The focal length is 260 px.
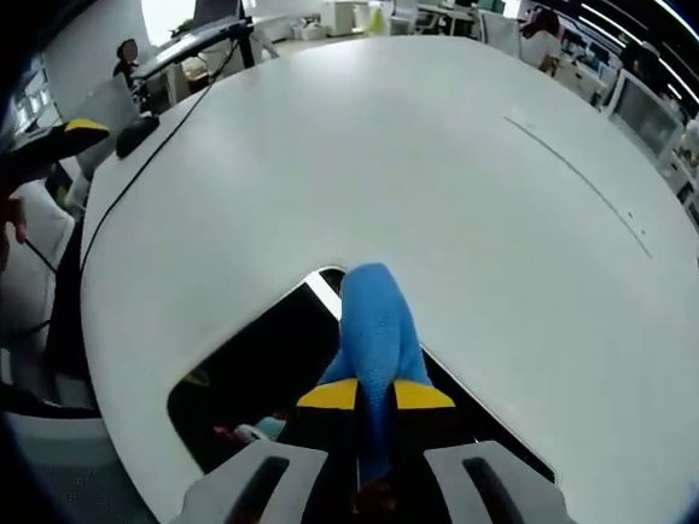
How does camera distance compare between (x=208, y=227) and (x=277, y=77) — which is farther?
(x=277, y=77)

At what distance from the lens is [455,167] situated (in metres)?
0.208

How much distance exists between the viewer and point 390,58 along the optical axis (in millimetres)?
373

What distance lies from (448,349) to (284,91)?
37.5 cm

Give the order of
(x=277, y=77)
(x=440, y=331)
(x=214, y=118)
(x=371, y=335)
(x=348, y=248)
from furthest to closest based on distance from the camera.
(x=277, y=77), (x=214, y=118), (x=348, y=248), (x=440, y=331), (x=371, y=335)

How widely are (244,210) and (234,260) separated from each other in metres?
0.045

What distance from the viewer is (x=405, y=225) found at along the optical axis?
0.582 feet

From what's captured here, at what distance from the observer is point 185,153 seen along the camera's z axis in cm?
24.6

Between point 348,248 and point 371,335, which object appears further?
point 348,248

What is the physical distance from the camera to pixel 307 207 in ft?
0.618

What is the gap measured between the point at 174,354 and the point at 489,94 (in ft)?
1.676

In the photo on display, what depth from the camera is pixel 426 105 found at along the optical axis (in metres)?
0.267

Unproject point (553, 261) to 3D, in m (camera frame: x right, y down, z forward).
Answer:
(0.166, -0.001, 0.159)

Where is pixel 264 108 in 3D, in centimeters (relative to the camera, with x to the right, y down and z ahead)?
(-11.3, -20.2, 27.8)

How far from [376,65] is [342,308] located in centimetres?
42.7

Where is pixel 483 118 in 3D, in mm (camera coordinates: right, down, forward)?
(169, -186, 257)

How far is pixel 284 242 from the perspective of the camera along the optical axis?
17.4cm

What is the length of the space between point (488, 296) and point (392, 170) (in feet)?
0.416

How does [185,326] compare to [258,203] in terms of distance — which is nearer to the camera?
[185,326]

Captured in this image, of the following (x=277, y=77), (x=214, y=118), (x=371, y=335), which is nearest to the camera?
(x=371, y=335)

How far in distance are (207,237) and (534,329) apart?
0.825 ft

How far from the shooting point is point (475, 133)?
0.782ft

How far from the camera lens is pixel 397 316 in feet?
0.415
